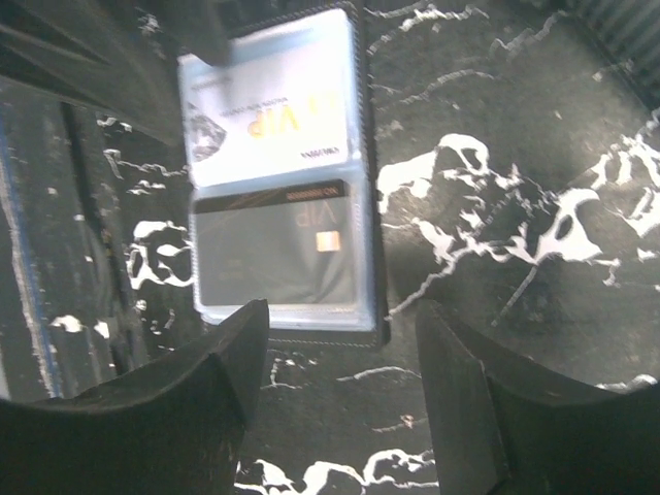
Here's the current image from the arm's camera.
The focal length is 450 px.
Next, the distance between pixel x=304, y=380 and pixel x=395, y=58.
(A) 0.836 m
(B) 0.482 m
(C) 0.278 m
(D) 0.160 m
(D)
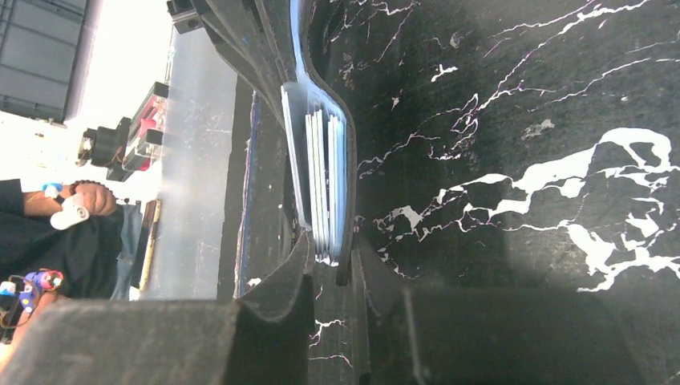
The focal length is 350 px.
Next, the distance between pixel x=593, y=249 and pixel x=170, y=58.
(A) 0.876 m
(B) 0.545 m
(A)
